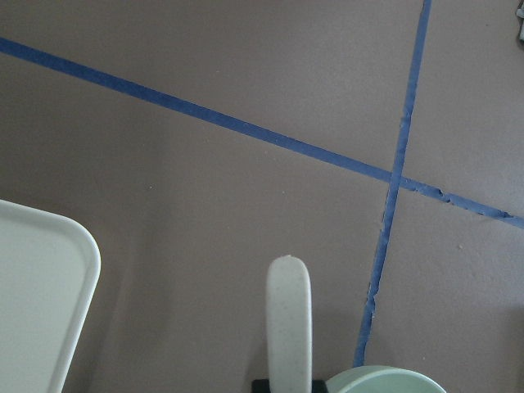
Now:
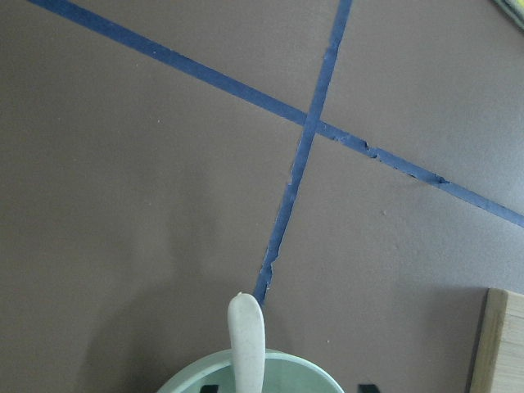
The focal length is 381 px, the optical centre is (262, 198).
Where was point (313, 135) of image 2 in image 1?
[398, 189]
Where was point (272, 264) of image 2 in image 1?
[374, 296]
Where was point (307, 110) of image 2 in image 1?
[391, 170]
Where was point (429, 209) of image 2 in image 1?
[497, 240]
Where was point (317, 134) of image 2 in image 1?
[400, 188]
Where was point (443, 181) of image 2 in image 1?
[507, 215]
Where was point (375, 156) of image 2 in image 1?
[448, 201]
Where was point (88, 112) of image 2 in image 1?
[234, 191]
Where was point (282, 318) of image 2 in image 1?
[386, 341]
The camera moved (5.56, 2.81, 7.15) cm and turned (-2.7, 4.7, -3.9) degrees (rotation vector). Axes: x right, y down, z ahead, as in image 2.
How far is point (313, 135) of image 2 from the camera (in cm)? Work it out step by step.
Match in image 1: (398, 189)
Lens distortion: small
Without the rotation = (398, 189) rotated by (2.7, -4.7, 3.9) degrees = (365, 179)
Disparity in x = 365 - 313 = 52 px
Pixels from centre = 365 - 262 = 103 px
Depth = (focal length * move right - pixels from centre * move ahead) / disparity = (381 * 5.56 - 103 * 7.15) / 52 = (2118.36 - 736.45) / 52 = 1381.91 / 52 = 26.6 cm
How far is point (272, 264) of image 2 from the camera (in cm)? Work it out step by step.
Match in image 1: (374, 296)
Lens distortion: small
Without the rotation = (374, 296) rotated by (2.7, -4.7, 3.9) degrees = (334, 281)
Disparity in x = 334 - 272 = 62 px
Pixels from centre = 334 - 262 = 72 px
Depth = (focal length * move right - pixels from centre * move ahead) / disparity = (381 * 5.56 - 72 * 7.15) / 62 = (2118.36 - 514.8) / 62 = 1603.56 / 62 = 25.9 cm
